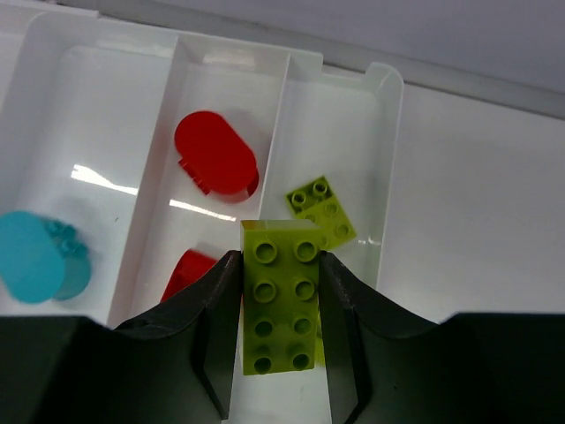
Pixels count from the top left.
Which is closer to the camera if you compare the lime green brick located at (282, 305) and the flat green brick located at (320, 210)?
The lime green brick
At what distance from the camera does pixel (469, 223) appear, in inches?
9.9in
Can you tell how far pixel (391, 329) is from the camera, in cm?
6.6cm
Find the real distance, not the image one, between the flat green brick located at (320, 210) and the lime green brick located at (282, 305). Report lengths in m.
0.102m
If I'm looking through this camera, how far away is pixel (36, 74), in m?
0.250m
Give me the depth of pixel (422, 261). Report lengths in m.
0.247m
